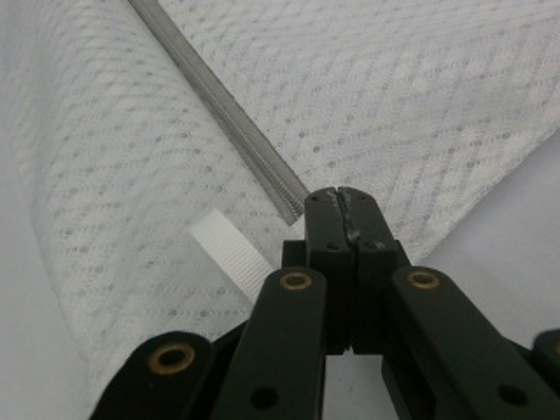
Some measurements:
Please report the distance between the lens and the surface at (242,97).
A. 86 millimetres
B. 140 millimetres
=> B
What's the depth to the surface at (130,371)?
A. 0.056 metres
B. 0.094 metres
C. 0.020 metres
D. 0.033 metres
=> A
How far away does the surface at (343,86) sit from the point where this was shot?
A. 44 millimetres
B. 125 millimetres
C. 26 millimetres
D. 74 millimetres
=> B
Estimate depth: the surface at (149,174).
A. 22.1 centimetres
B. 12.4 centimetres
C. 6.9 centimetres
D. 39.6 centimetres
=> B
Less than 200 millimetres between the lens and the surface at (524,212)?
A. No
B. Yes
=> B
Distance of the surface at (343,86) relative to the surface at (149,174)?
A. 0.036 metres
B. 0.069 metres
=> B
